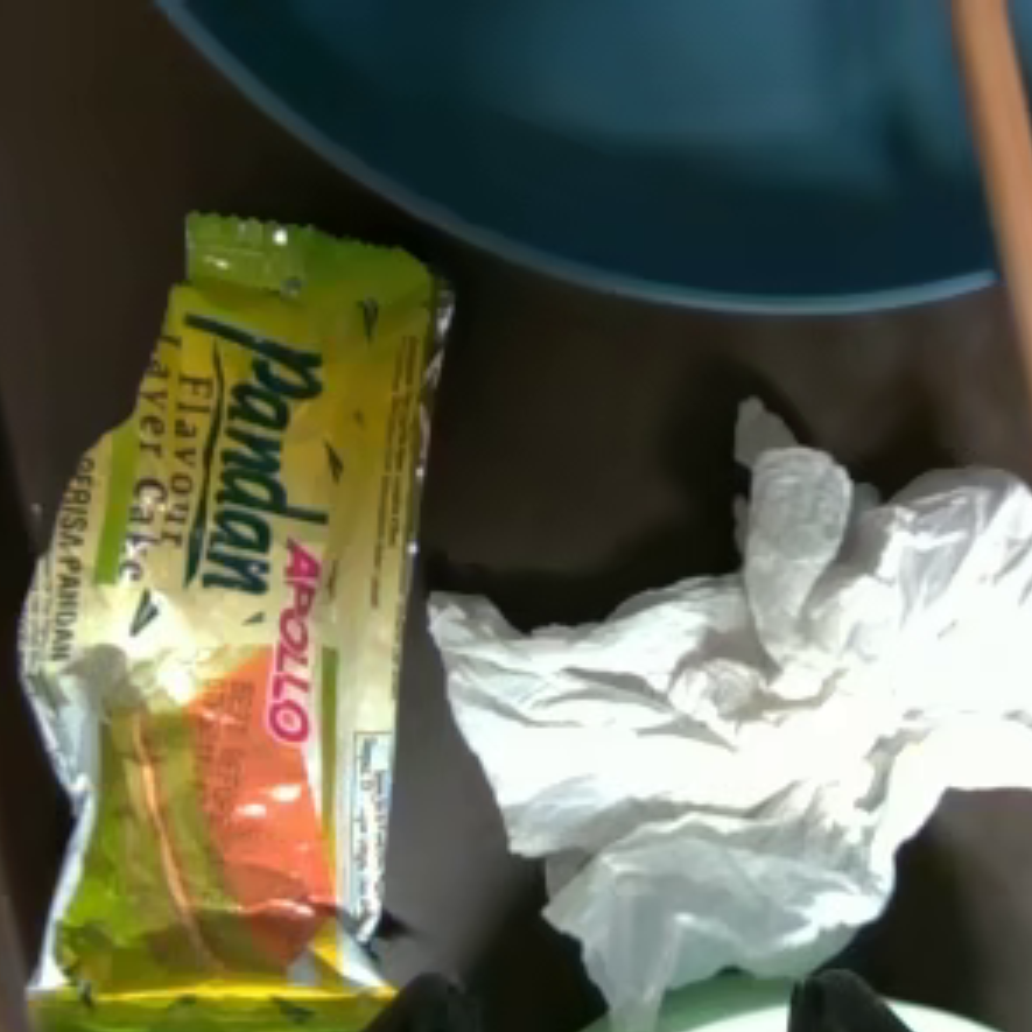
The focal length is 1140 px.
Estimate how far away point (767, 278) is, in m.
0.158
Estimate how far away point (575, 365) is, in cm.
19.4
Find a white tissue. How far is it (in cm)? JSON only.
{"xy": [729, 736], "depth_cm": 18.2}
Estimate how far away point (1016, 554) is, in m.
0.178
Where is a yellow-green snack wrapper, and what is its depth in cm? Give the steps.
Pixel: (215, 606)
Edge pixels: (22, 625), (398, 658)
Apparent size = √((398 − 22)² + (658 − 625)²) = 377 px
True size ≈ 5.6 cm
Depth = focal length × true size ÷ apparent size = 1140 × 5.6 ÷ 377 = 16.9 cm
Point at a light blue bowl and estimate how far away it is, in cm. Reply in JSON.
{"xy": [697, 152], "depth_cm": 19.3}
